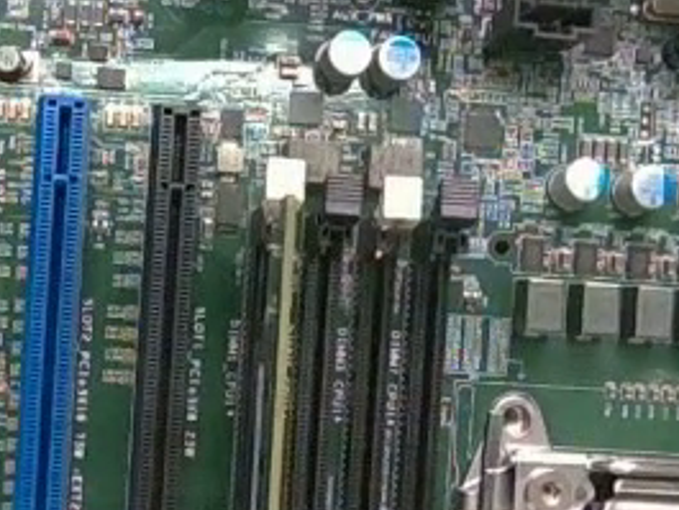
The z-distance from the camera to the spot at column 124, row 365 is 7.2 in.
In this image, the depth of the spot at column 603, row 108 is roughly 8.1 in.
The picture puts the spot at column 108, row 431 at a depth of 7.2 in.
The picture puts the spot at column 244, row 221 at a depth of 7.4 in.
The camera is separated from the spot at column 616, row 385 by 8.0 in.
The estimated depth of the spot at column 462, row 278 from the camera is 7.8 in.
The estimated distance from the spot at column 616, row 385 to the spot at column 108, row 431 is 3.8 in.
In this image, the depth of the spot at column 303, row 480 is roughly 7.4 in.
